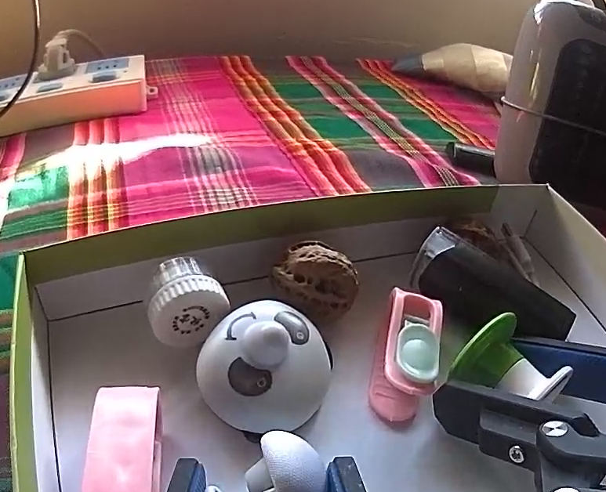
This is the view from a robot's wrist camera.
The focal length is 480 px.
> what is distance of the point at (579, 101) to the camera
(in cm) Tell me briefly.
Depth: 23.3 centimeters.
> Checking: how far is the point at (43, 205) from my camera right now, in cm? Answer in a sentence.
Its depth is about 22.6 centimeters.
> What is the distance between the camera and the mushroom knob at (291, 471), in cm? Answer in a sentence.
It's roughly 10.0 centimeters from the lens.
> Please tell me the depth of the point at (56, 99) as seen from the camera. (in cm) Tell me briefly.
29.9 centimeters from the camera.
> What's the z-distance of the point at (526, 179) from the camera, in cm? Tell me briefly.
Somewhere near 26.5 centimeters.
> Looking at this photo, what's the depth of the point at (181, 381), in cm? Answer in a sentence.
Its depth is about 15.0 centimeters.
